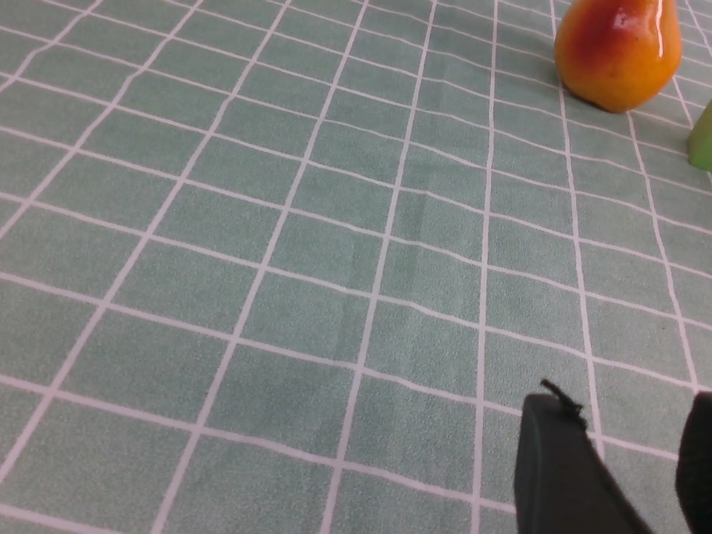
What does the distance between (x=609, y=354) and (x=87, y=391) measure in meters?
0.209

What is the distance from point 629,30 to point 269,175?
9.29 inches

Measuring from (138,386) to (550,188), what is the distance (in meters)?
0.248

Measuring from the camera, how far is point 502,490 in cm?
22.9

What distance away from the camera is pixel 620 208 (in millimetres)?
374

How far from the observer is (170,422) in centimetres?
21.8

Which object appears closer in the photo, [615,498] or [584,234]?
[615,498]

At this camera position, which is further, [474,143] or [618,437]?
[474,143]

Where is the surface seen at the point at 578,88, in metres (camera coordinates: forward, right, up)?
(0.435, 0.145, 0.116)

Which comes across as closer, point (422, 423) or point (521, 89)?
point (422, 423)

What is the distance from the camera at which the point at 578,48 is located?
1.374 ft

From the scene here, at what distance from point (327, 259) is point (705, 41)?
1.591 ft

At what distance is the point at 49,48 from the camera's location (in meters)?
0.352

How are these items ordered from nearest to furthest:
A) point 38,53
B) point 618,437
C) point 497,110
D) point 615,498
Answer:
point 615,498, point 618,437, point 38,53, point 497,110

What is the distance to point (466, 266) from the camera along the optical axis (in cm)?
30.8

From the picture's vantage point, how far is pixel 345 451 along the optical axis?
226 mm

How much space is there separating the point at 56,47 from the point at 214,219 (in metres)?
0.147

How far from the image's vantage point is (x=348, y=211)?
316mm

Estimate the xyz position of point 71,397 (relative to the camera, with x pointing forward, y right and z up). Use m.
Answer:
(0.217, -0.091, -0.042)

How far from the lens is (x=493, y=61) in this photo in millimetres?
462

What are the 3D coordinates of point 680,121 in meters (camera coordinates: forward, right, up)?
(0.469, 0.228, 0.102)

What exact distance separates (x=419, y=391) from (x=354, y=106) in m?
0.192

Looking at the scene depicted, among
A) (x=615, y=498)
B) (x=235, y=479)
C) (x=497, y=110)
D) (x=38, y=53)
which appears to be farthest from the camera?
(x=497, y=110)
